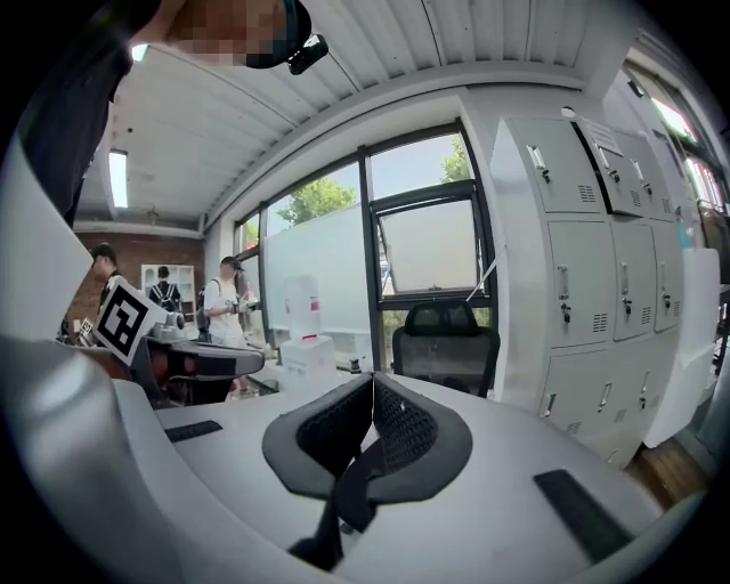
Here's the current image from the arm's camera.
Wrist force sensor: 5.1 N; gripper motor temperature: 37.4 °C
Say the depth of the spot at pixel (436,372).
approximately 73 centimeters
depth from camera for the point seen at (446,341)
approximately 76 centimeters
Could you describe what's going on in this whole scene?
A fisheye view looks past a black-padded gripper into a bright room with large windows, a mesh-backed office chair and a bank of grey lockers. A few people stand in the background on the left, near a brick wall. Part of another person looms close to the camera at the upper left.
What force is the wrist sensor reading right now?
5.1 N
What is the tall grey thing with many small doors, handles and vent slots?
A bank of lockers
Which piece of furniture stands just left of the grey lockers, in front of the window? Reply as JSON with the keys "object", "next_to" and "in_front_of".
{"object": "black office chair", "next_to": "grey lockers", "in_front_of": "window"}
